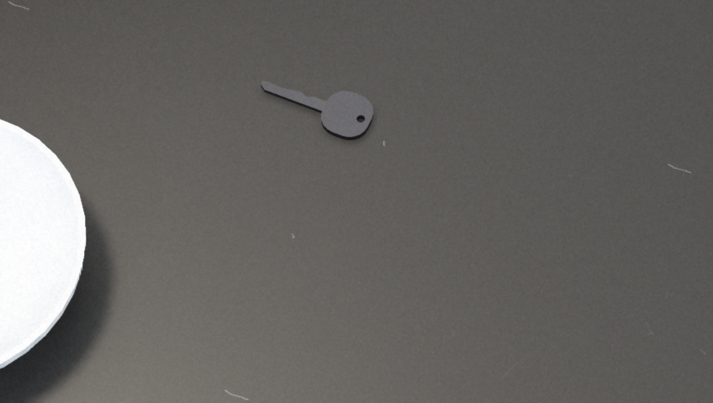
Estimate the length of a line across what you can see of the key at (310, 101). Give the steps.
Physical span ≈ 5.7 cm
Opposite edges: (261, 83), (370, 124)
Span in the image = sqrt((370 - 261)^2 + (124 - 83)^2) = 116 px
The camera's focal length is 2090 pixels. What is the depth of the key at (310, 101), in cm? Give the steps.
Depth = focal length * physical span / span in the image = 2090 * 5.7 / 116 = 102.7 cm
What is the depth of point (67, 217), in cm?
95.6
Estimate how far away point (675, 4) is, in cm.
102.8
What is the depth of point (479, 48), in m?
1.02
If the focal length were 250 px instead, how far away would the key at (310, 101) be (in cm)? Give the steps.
Depth = focal length * physical span / span in the image = 250 * 5.7 / 116 = 12.3 cm
